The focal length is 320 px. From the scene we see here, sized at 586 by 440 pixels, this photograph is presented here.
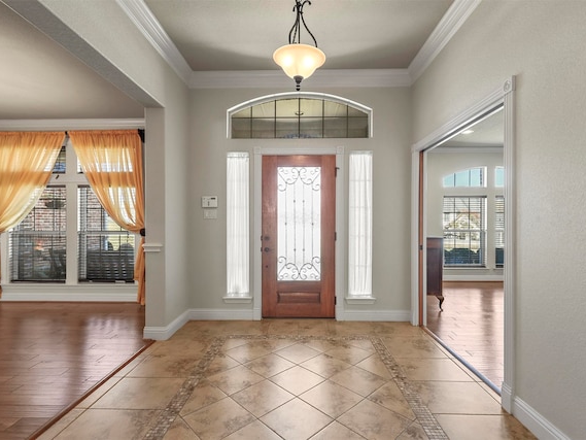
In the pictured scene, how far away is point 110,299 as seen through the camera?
5351 mm

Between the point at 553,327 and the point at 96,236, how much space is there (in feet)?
19.7

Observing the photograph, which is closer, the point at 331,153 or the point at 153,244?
the point at 153,244

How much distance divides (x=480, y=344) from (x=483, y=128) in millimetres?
3936

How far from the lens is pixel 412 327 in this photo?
13.1 feet

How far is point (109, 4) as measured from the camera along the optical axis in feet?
8.14

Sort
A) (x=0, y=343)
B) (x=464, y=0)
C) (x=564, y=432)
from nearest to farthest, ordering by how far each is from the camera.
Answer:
(x=564, y=432) → (x=464, y=0) → (x=0, y=343)

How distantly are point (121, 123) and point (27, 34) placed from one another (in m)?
2.46

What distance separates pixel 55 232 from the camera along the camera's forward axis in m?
5.45

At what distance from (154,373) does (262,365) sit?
0.93 metres

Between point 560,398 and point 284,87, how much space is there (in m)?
3.95

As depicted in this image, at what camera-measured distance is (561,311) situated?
1.80 metres

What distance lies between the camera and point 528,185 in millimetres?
2061

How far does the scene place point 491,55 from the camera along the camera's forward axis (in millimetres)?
2410

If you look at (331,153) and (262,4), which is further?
(331,153)

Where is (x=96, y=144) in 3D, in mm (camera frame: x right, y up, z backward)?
(-3174, 1214, -5234)

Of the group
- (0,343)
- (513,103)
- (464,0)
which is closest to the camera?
(513,103)

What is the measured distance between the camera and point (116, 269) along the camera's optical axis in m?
5.44

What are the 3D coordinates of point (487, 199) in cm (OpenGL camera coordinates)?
(439, 47, -733)

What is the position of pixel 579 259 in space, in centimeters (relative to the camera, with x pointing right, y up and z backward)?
(149, -20, -169)

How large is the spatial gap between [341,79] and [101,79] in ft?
9.46

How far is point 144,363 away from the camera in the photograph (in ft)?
9.95
